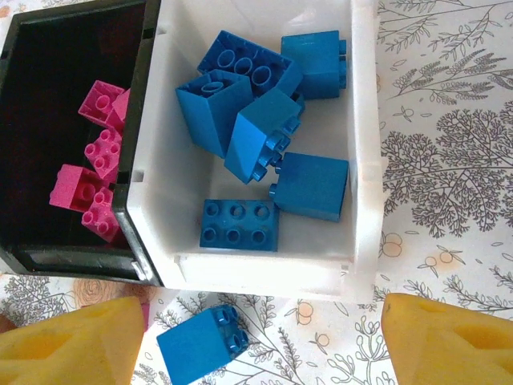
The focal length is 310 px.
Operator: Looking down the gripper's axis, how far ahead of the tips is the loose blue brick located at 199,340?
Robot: 6cm
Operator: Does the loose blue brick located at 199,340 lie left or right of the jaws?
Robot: Left
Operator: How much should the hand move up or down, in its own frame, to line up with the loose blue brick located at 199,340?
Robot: Down by 8cm
